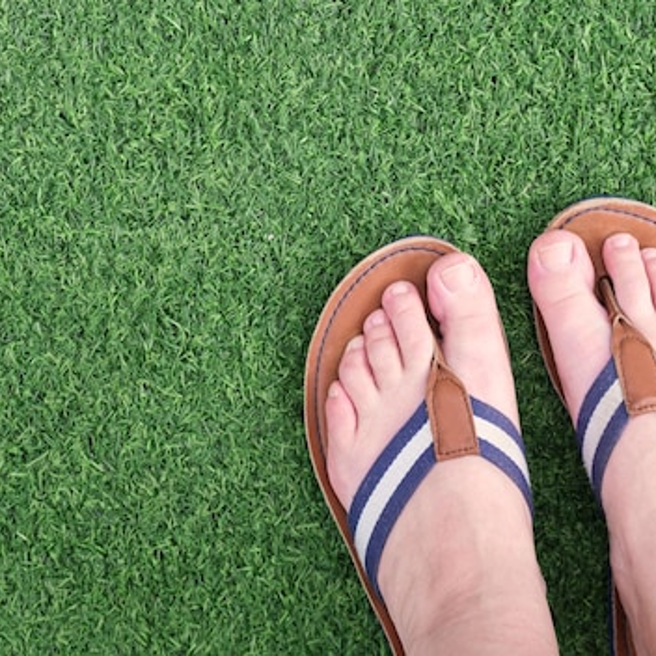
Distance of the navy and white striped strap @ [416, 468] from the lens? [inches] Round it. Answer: 28 inches from the camera.
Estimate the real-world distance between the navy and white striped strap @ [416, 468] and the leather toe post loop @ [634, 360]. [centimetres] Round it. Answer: Just about 11 centimetres.
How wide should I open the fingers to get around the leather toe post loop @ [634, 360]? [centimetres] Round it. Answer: The leather toe post loop @ [634, 360]: about 2 centimetres.
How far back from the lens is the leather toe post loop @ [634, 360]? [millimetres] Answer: The depth is 707 millimetres.
